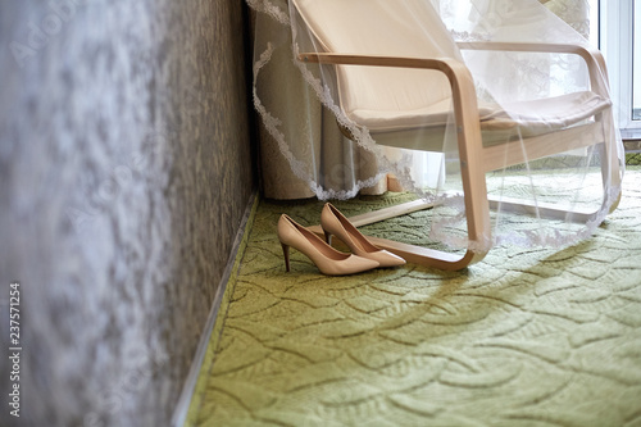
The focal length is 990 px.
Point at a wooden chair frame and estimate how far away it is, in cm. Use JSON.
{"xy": [483, 153], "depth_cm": 211.7}
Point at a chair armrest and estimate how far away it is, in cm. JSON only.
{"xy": [463, 127], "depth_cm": 207.2}
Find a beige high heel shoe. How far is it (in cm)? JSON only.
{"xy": [318, 250], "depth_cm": 225.2}
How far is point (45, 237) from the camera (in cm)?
126.2
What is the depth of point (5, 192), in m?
1.213
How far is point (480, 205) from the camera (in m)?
2.112
